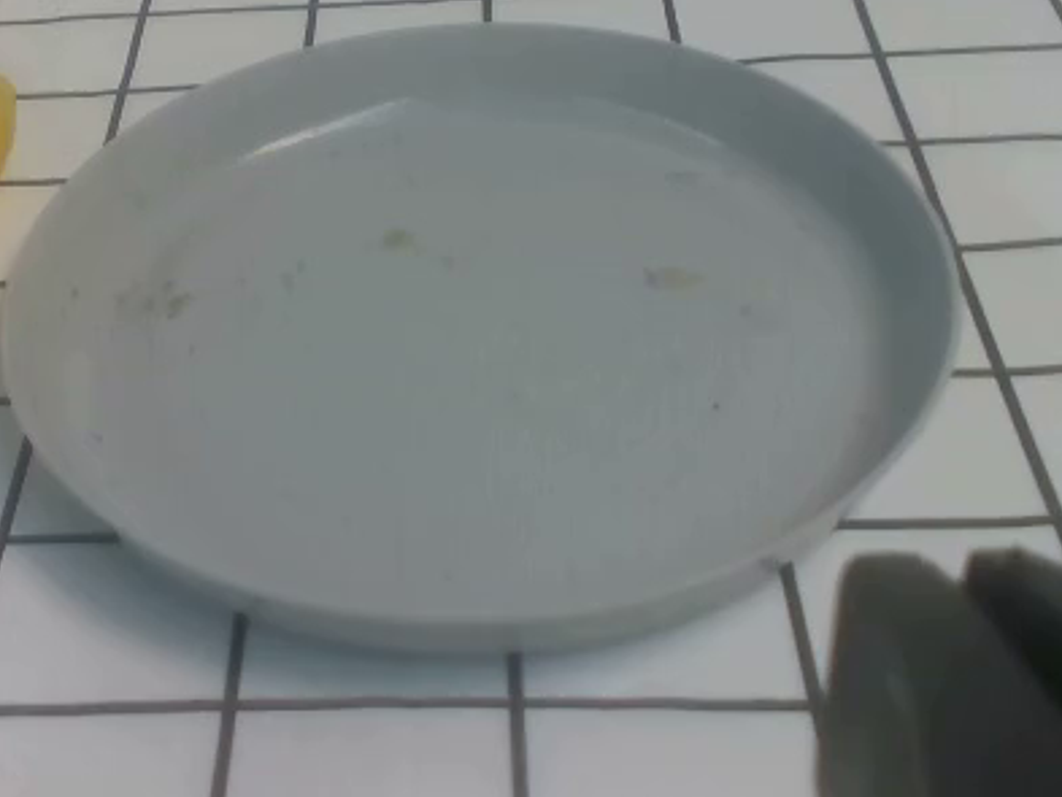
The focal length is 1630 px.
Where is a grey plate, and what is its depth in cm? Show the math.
Location: (498, 336)
Edge pixels: (4, 337), (955, 337)
Span in pixels = 955 - 4 = 951 px
Physical span ≈ 18.8 cm
Distance = focal length · physical span / span in pixels = 1630 · 18.8 / 951 = 32.2 cm
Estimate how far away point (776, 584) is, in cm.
29.4
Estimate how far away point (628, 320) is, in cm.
34.9
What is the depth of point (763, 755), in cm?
26.8
